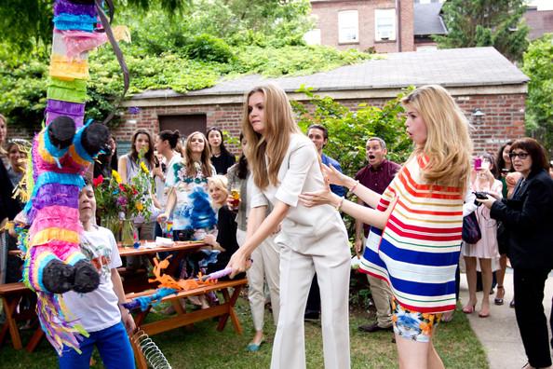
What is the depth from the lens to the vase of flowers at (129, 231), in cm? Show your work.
Opposite edges: (129, 219), (129, 246)
Real size across the view: about 28.6 cm
Size in pixels = 246 - 219 = 27 px
Focal length: about 530 px
Distance = focal length * real size / size in pixels = 530 * 28.6 / 27 = 561.4 cm
